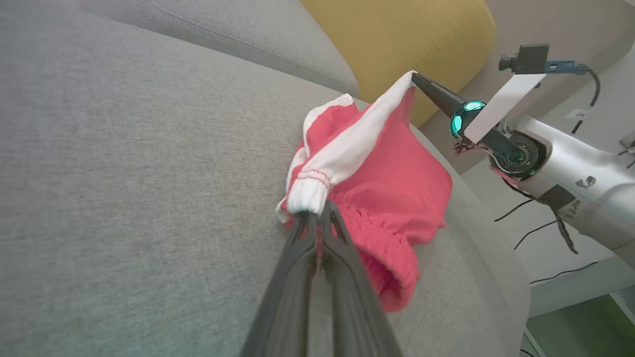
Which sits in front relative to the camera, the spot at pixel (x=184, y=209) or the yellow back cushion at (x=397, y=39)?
the spot at pixel (x=184, y=209)
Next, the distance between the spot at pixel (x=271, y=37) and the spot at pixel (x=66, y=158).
roughly 46.3 cm
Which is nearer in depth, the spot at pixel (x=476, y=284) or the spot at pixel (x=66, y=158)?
the spot at pixel (x=66, y=158)
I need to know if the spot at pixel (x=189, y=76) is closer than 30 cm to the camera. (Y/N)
Y
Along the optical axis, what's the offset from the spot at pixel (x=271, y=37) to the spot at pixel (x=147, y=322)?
roughly -37.9 cm
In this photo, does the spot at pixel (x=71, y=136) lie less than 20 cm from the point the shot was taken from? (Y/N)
Y
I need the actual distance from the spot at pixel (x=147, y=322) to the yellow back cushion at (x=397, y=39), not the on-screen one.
roughly 77.2 cm
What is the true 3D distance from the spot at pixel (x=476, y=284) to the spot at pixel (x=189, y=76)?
roughly 37.4 cm
